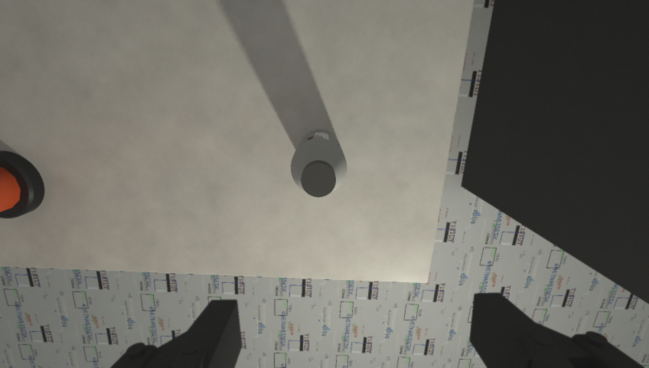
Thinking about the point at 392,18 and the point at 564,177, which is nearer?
the point at 392,18

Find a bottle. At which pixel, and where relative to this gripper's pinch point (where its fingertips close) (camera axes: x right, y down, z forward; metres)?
(318, 170), offset (-0.016, -0.061, 0.144)

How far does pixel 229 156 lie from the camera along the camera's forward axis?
40.6 cm

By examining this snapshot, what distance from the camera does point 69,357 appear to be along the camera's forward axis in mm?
1261

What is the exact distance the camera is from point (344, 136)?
0.400m

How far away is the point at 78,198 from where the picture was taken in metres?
0.420

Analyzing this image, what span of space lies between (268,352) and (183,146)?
114.5 centimetres

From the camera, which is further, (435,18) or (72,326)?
(72,326)

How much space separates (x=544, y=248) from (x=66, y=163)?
141.9 centimetres

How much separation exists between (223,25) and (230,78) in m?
0.060

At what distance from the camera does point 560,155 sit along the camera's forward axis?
2.096 feet

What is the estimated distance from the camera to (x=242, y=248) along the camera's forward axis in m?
0.443

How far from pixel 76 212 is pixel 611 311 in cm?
177.8

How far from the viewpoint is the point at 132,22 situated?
0.361m

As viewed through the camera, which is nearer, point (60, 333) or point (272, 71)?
point (272, 71)

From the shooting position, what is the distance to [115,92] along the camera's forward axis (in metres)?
0.382

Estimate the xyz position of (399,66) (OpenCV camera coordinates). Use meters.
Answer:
(0.093, -0.147, 0.378)

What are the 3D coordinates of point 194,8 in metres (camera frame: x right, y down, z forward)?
(-0.155, -0.207, 0.358)
